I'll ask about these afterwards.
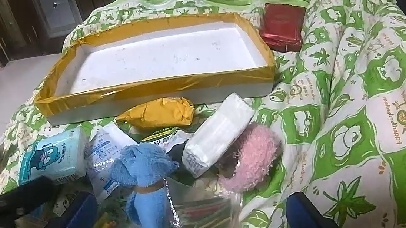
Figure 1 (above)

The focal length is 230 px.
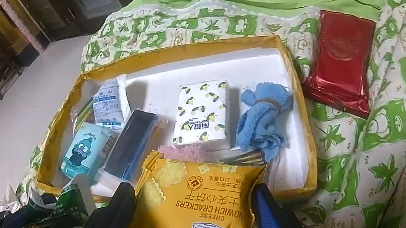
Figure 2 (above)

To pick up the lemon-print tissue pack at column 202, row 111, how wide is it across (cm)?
5.3 cm
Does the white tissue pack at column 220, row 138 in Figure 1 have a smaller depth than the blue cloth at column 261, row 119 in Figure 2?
yep
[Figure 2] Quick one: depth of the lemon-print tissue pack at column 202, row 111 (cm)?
22.4 cm
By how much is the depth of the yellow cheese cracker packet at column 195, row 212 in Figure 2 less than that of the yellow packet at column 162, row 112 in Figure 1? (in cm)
10.5 cm
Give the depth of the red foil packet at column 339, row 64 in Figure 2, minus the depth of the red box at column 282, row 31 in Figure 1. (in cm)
-11.0 cm
